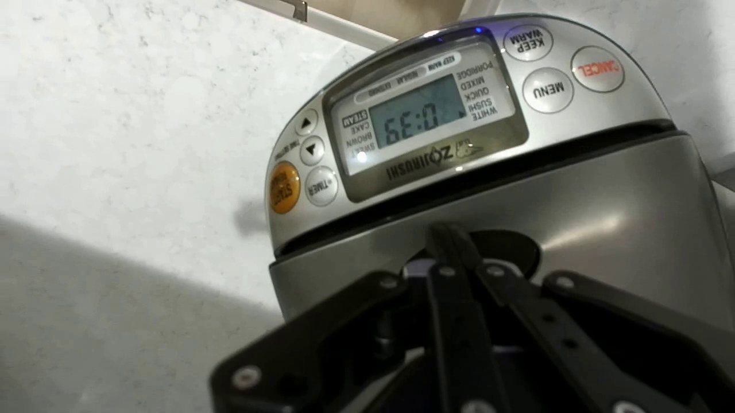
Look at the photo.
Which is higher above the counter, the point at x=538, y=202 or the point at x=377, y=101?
the point at x=538, y=202
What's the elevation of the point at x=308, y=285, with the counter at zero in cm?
about 19.3 cm
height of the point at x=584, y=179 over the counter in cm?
about 19.3 cm
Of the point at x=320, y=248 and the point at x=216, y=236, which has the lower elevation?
the point at x=216, y=236
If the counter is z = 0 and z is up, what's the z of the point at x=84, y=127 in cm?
about 0.0 cm
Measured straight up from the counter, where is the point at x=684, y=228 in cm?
about 19.4 cm
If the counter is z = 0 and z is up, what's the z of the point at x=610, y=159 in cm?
about 19.1 cm
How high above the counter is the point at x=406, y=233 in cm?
about 19.7 cm
